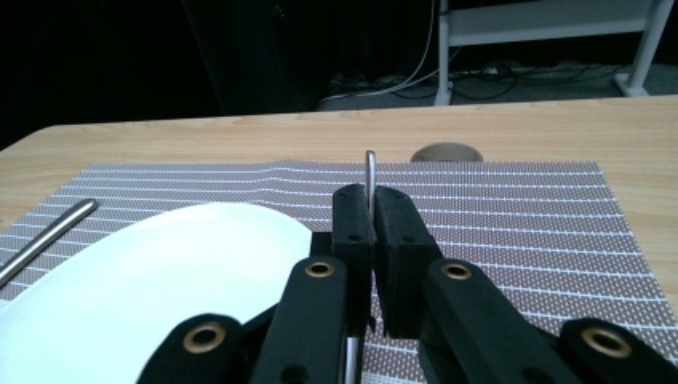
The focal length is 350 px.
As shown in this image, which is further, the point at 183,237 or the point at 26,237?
the point at 26,237

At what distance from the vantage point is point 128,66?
49.40 inches

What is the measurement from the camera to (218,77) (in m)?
1.357

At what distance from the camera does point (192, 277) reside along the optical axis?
0.203m

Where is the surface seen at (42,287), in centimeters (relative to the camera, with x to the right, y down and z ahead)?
(-17.3, 5.6, 20.2)

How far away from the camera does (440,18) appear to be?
1.415m

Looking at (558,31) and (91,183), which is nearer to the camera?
(91,183)

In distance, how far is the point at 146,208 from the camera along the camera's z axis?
0.906 ft

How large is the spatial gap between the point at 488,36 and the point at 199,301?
61.22 inches

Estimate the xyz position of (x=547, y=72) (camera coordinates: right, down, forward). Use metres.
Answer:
(0.989, -0.563, 1.632)

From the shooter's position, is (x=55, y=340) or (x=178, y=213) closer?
(x=55, y=340)

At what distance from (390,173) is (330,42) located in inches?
71.00

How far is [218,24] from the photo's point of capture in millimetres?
1248

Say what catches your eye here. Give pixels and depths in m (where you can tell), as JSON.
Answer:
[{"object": "mat", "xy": [512, 216], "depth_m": 0.197}, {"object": "thin metal utensil", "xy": [370, 170]}, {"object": "plate", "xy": [160, 271], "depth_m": 0.211}]

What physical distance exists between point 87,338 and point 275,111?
4.510 ft

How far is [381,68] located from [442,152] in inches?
69.43

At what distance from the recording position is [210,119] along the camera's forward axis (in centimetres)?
39.2

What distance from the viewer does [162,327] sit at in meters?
0.179
